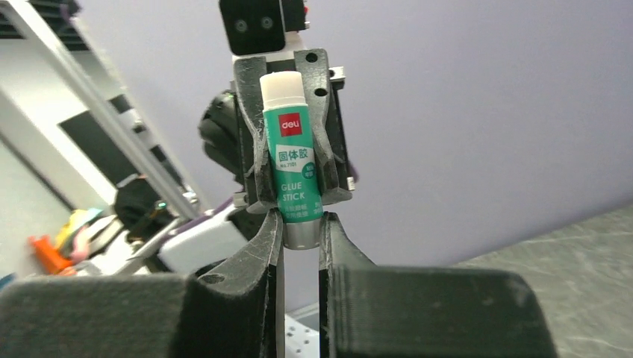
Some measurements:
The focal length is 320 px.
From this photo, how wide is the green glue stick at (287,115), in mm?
The real-world width of the green glue stick at (287,115) is close to 18 millimetres.

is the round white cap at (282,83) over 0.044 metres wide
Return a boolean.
False

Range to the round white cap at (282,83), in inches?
The camera is separated from the round white cap at (282,83) by 5.4 inches.

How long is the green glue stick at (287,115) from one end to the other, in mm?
The actual length of the green glue stick at (287,115) is close to 76 millimetres.

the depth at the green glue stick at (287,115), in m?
In camera coordinates, the green glue stick at (287,115) has a depth of 0.135 metres.

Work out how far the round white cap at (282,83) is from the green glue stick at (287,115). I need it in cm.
The green glue stick at (287,115) lies at a distance from the round white cap at (282,83) of about 1.5 centimetres.

